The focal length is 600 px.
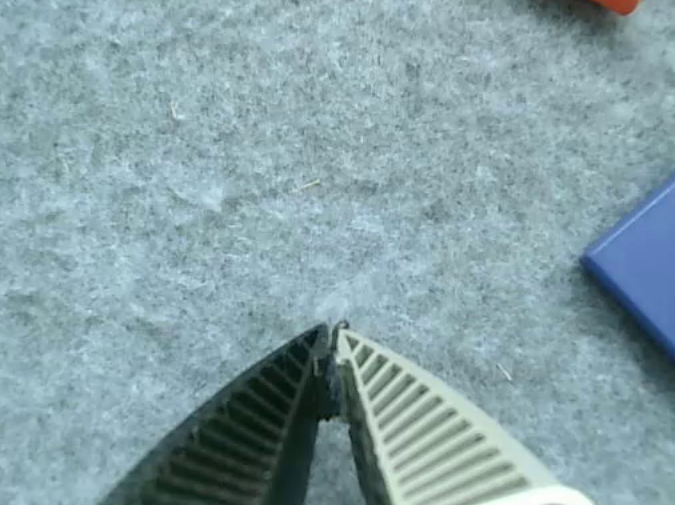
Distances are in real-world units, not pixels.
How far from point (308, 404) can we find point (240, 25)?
87 mm

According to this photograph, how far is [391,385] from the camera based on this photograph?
0.342 feet

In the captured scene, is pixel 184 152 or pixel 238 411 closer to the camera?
pixel 238 411

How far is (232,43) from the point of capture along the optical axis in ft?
0.462

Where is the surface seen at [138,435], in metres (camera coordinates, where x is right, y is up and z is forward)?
(-0.045, -0.042, 0.140)

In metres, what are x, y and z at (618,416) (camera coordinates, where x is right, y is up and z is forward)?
(0.058, -0.034, 0.123)

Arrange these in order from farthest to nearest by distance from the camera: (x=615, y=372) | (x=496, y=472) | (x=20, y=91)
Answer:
(x=20, y=91)
(x=615, y=372)
(x=496, y=472)

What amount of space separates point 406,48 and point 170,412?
3.85 inches

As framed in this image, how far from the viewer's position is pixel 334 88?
0.448 feet

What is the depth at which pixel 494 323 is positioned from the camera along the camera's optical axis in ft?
0.421

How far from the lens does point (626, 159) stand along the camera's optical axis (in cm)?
12.5

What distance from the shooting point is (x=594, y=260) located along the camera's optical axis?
0.117m

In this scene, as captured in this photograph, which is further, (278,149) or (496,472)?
(278,149)

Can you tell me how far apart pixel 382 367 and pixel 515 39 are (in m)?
0.077

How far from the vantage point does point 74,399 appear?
0.470 feet

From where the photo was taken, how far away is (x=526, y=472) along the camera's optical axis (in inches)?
3.26

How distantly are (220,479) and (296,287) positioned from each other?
0.178 ft

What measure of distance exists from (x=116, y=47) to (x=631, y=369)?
0.137 metres

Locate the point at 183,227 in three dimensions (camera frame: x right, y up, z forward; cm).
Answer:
(-3.5, 0.6, 14.1)

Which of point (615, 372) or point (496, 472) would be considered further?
point (615, 372)

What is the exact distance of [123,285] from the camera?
0.142m

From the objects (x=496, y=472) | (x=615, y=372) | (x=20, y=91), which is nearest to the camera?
(x=496, y=472)

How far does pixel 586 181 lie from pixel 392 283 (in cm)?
4.7
